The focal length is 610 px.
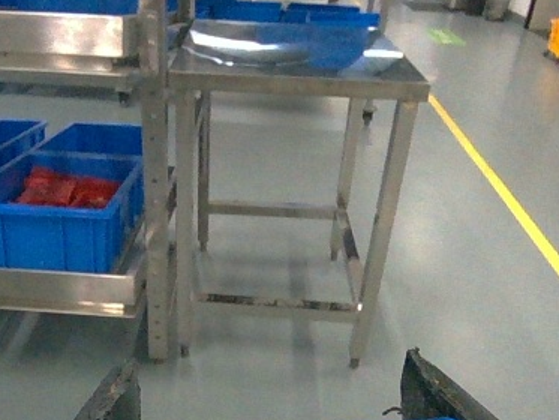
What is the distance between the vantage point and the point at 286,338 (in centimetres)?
174.9

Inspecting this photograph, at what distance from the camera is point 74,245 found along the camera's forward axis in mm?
1290

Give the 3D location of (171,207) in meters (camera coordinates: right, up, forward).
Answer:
(-0.258, 0.004, 1.442)

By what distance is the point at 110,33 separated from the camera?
1071 millimetres

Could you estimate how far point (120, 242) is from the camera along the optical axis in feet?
4.633

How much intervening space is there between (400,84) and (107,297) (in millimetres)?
777

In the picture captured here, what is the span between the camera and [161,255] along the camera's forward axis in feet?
4.711

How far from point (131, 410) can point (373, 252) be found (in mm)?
1441

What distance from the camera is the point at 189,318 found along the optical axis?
5.169ft

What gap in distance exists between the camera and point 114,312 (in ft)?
4.380

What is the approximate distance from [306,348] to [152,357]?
0.435 meters

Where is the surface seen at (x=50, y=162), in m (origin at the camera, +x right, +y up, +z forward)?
(-0.652, 0.135, 1.689)

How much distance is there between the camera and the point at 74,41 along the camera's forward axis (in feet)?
3.518

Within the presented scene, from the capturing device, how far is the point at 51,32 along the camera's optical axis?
106.5cm

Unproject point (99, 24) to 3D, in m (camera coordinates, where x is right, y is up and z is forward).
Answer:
(-0.316, 0.325, 1.063)

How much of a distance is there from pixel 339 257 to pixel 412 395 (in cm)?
214.3
